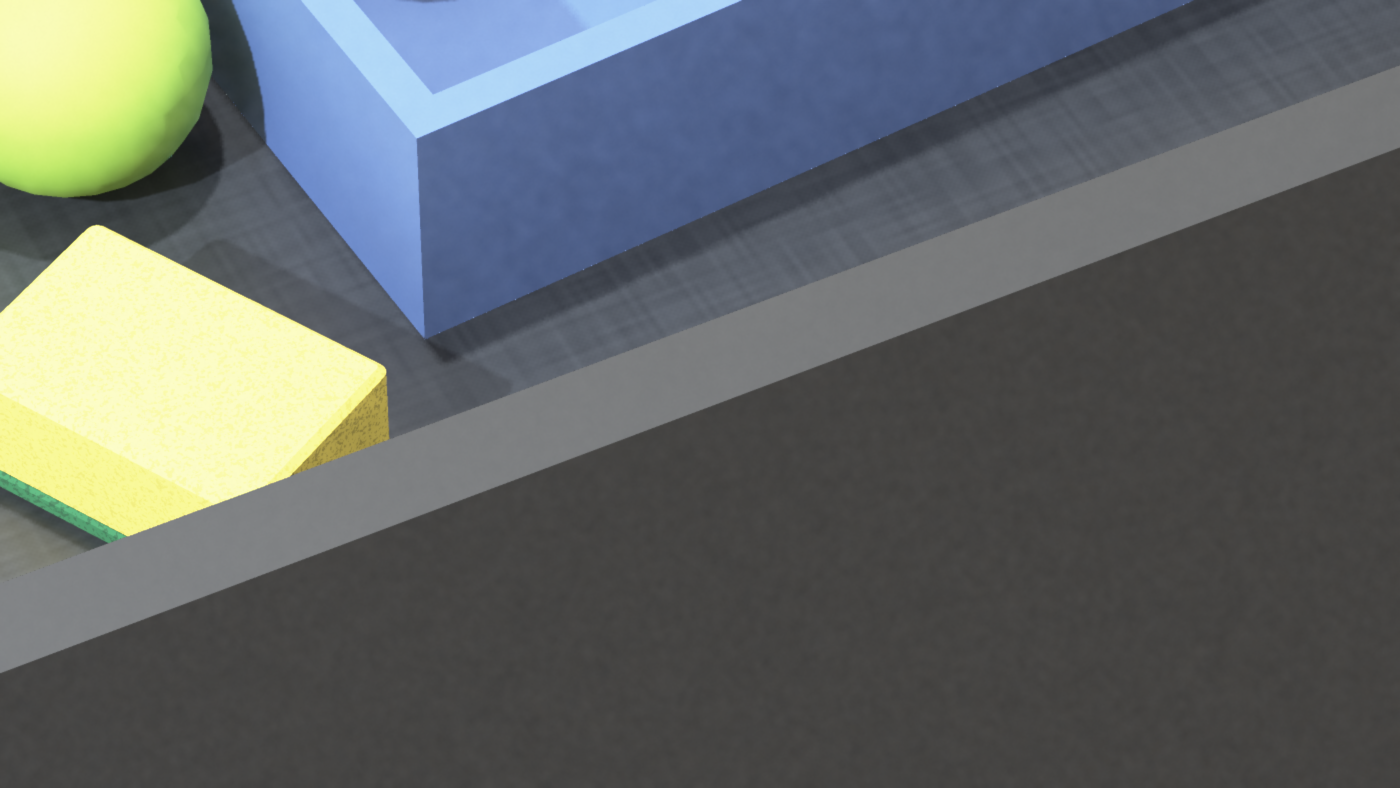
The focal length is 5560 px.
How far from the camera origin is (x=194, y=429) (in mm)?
1400

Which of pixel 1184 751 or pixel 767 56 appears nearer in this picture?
pixel 1184 751

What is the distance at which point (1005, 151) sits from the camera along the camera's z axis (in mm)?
1528

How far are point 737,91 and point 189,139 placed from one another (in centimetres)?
15.7

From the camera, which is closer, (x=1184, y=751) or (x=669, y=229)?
(x=1184, y=751)

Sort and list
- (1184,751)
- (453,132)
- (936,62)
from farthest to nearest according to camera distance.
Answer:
(936,62)
(453,132)
(1184,751)

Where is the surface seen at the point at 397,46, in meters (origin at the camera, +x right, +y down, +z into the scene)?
(-0.084, -0.097, 1.550)

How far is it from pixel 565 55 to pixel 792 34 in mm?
70

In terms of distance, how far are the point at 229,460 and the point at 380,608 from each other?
34.6 centimetres

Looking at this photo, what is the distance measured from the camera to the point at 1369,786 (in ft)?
4.17

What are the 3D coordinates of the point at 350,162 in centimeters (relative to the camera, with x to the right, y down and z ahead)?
(-9.3, -6.1, 147.4)

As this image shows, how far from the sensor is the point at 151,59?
4.825 feet

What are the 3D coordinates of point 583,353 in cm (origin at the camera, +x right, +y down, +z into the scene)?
(-3.1, -1.1, 147.5)

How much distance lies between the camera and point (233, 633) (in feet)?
3.40

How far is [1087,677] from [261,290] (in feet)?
1.23

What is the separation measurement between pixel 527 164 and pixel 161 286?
0.332 ft

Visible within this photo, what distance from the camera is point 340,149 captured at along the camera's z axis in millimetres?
1477

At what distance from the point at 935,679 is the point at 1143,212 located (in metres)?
0.12

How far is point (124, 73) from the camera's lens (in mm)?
1466

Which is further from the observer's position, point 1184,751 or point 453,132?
point 453,132

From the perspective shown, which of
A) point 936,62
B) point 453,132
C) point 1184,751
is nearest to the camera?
point 1184,751

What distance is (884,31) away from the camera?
150.1 centimetres

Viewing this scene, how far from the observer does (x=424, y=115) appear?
1429 mm
